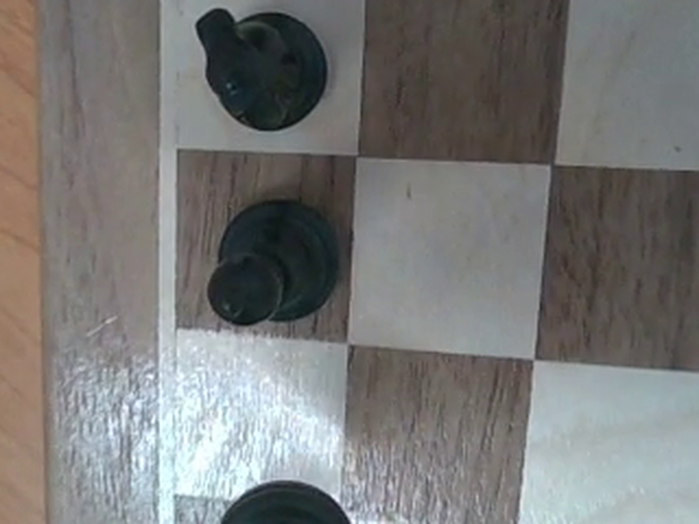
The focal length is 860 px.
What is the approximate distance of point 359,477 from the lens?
0.14 metres

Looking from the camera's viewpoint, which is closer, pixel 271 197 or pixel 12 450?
pixel 271 197

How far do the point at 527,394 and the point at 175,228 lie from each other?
2.49 inches

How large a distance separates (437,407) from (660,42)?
65mm

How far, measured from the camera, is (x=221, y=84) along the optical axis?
10.7 centimetres

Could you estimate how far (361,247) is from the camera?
13.8 cm

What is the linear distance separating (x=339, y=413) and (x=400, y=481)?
15 millimetres

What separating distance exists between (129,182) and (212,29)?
40 millimetres

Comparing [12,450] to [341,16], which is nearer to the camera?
[341,16]

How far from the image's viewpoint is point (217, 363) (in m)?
0.14

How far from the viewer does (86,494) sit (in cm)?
15.3

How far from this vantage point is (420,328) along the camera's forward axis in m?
0.14

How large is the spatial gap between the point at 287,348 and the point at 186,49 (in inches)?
2.02

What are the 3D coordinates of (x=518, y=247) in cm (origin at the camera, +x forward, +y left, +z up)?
(13.5, -2.6, 0.2)

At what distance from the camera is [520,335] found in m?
0.14

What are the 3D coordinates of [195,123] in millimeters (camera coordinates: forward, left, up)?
(138, 25, 22)

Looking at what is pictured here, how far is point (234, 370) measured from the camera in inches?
5.69

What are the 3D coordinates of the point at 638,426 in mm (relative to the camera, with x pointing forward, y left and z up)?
(137, -45, -26)

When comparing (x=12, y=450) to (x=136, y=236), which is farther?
(x=12, y=450)

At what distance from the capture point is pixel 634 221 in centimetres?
13.2

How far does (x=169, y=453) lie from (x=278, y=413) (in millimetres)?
22
